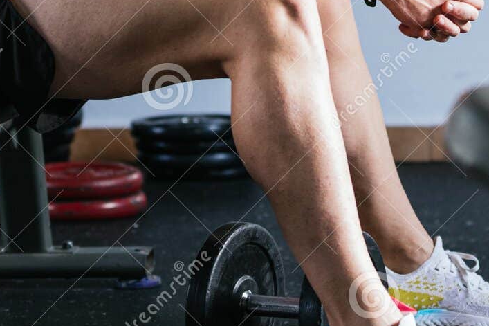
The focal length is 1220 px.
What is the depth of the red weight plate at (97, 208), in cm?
278.5
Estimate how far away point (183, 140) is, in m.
3.13
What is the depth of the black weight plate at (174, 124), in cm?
311.1
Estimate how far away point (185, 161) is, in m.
3.17
